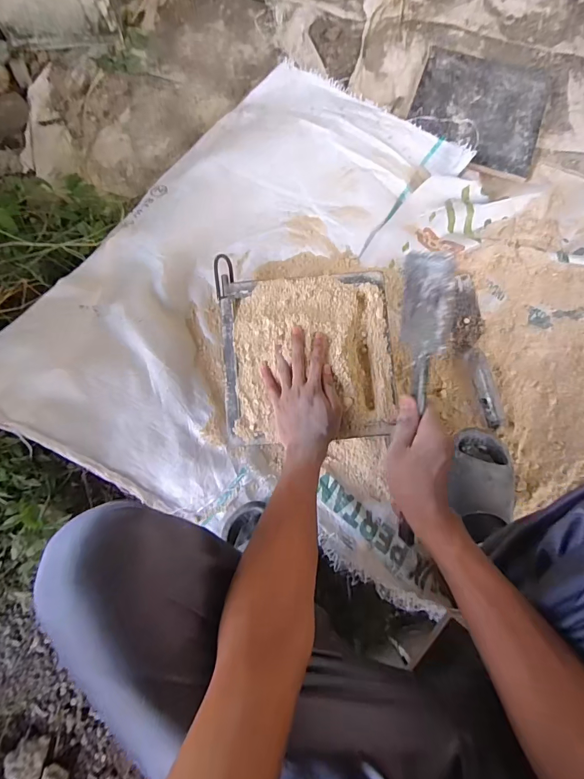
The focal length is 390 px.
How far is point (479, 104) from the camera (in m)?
0.75
